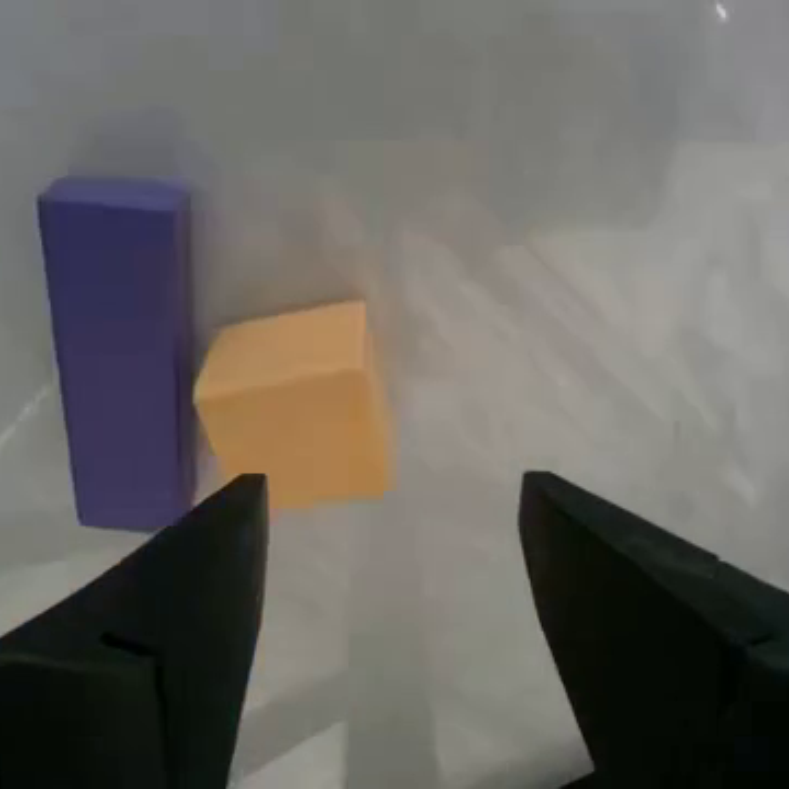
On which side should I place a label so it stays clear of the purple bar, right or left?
Right.
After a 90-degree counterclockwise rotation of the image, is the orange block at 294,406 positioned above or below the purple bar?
Above.
